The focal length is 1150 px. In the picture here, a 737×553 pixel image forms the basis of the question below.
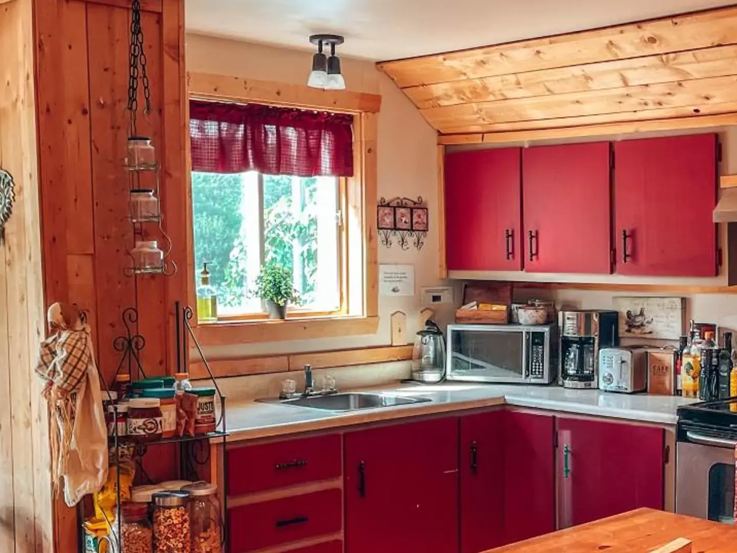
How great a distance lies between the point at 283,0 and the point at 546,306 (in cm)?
205

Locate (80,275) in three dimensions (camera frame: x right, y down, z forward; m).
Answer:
(-0.90, 0.00, 3.67)

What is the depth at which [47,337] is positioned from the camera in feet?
11.6

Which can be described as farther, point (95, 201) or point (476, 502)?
point (476, 502)

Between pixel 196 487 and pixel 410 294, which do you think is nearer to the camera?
pixel 196 487

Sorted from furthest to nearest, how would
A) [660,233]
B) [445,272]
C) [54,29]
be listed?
[445,272], [660,233], [54,29]

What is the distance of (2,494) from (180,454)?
0.61 meters

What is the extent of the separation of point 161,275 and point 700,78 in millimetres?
2138

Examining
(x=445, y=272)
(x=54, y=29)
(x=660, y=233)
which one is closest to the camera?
(x=54, y=29)

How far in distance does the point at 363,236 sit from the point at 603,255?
1074 mm

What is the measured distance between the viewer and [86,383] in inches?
137

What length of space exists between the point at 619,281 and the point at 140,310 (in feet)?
6.88

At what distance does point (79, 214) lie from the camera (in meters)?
3.68

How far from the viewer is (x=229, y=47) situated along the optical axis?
4712 millimetres

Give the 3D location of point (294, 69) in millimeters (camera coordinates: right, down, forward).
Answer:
(-303, -861, 4932)

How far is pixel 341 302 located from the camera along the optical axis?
520cm

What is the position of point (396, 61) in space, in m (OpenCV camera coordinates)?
(0.13, -0.94, 5.17)

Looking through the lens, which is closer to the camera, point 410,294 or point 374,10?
point 374,10

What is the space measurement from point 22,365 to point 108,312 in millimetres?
322

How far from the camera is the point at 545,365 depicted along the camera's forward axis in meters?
5.12

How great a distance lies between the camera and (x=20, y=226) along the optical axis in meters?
3.68

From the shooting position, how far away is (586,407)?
454 cm

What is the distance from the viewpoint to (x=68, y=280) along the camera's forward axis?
143 inches
